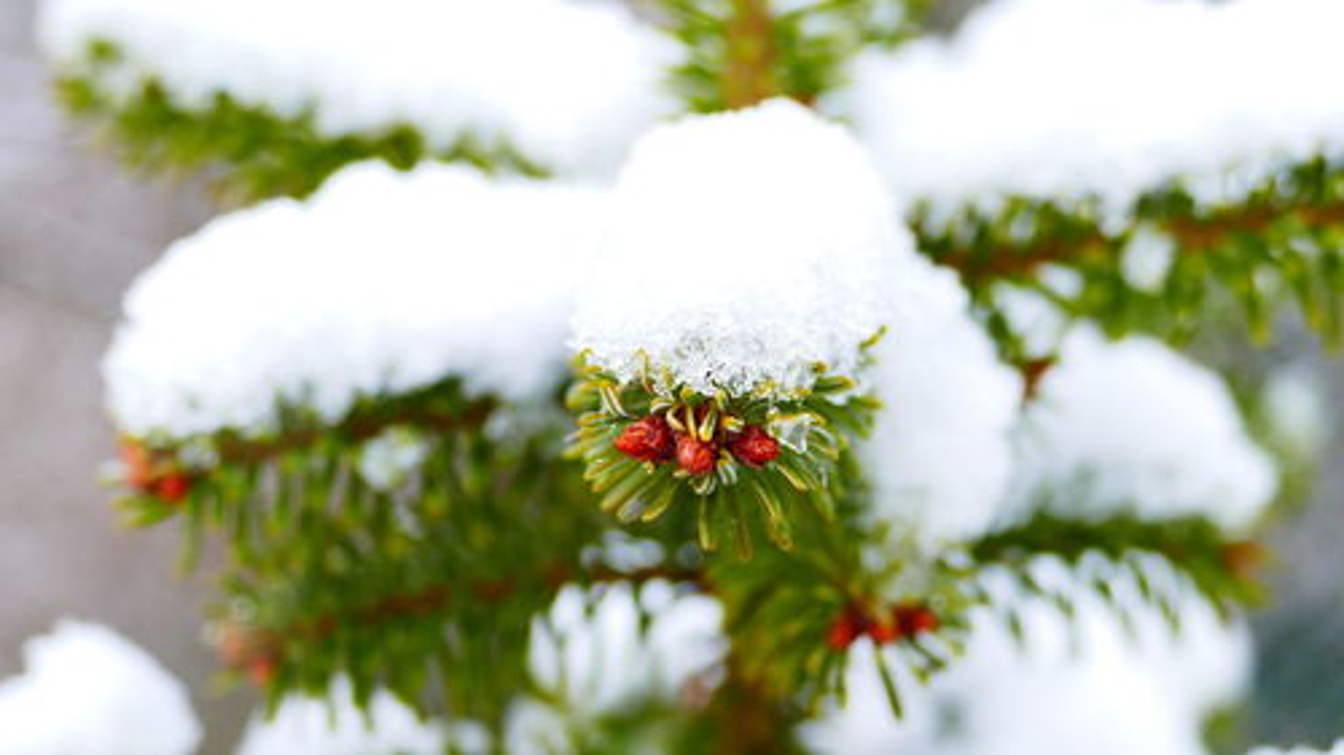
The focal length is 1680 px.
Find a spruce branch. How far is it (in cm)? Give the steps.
Pixel: (1127, 541)
Edges: (977, 541), (1253, 565)
Size in pixels = sqrt((1253 - 977)^2 + (565 - 541)^2) = 277 px
True size: about 5.5 cm
Distance = focal length * true size / size in pixels = 1680 * 5.5 / 277 = 33.4 cm
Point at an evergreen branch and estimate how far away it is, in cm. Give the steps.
Pixel: (245, 138)
Edges: (57, 95), (541, 170)
Size in pixels = sqrt((541 - 57)^2 + (170 - 95)^2) = 490 px
True size: about 10.0 cm
Distance = focal length * true size / size in pixels = 1680 * 10.0 / 490 = 34.3 cm
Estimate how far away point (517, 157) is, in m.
0.347
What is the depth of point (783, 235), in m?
0.245
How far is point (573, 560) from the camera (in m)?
0.321
